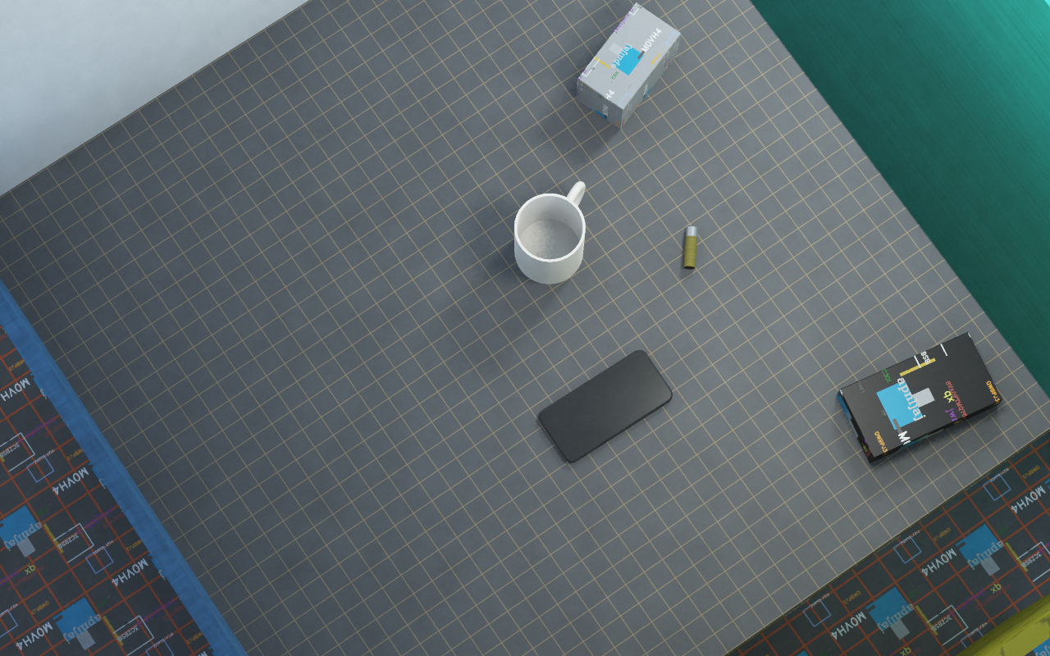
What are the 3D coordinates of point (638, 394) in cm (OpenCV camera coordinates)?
(13.3, 7.8, 284.9)

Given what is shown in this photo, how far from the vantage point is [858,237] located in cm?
290.3

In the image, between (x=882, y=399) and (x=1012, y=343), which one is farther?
(x=1012, y=343)

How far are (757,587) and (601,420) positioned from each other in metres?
0.27

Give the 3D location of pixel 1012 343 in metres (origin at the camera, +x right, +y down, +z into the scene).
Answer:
(0.733, 0.023, 3.645)

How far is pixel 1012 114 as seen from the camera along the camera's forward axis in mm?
3103

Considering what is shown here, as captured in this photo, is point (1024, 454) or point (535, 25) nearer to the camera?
point (535, 25)

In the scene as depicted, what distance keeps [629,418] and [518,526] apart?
0.593 ft

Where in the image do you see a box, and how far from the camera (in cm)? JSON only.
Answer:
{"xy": [919, 397], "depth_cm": 282.2}

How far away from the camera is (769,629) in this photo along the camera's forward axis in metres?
3.67

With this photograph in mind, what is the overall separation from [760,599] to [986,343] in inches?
16.13

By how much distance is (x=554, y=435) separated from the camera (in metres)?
2.84

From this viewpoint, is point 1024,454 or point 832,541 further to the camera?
point 1024,454

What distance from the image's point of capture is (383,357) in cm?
286.7

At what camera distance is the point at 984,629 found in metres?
3.67

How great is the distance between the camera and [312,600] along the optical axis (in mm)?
2800

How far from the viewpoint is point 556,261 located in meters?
2.79

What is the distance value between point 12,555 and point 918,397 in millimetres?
1534

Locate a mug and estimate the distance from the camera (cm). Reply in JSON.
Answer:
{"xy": [550, 236], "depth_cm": 289.8}
